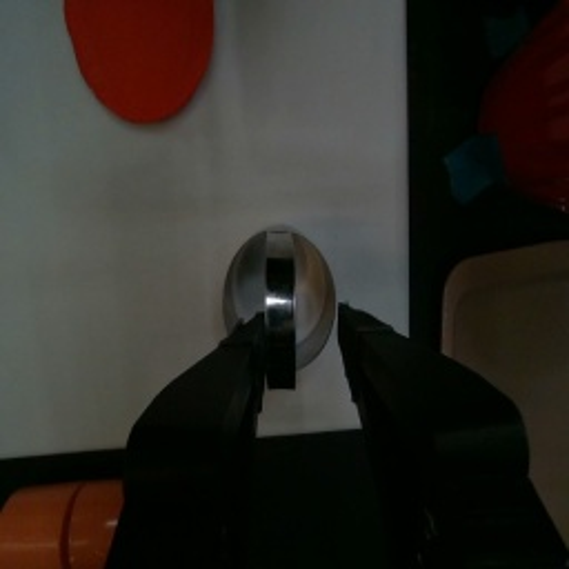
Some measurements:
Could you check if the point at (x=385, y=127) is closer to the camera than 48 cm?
Yes.

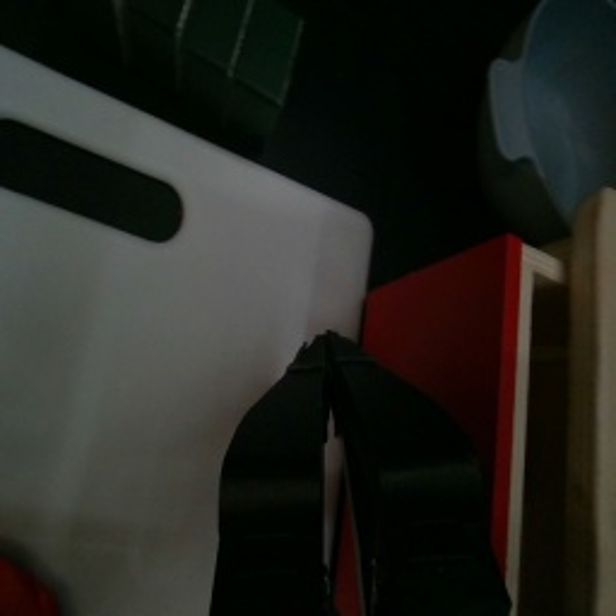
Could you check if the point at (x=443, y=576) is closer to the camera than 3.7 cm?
No.

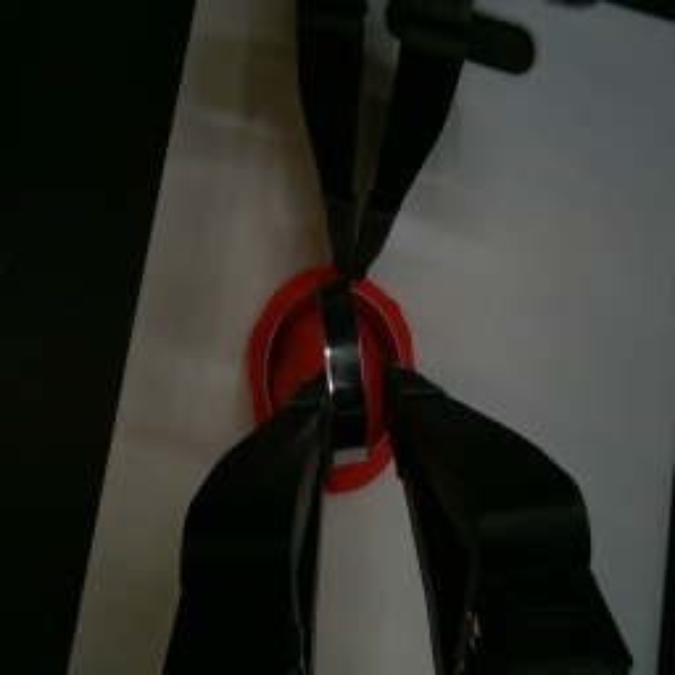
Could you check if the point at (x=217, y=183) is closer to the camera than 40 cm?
Yes.

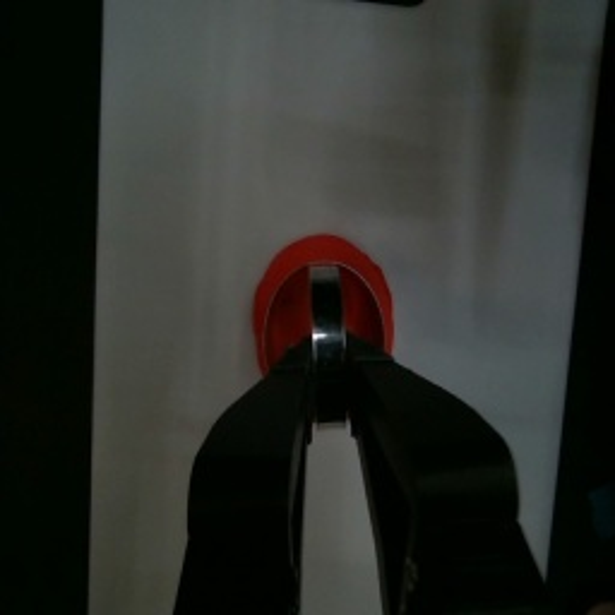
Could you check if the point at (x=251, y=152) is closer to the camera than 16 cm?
No.

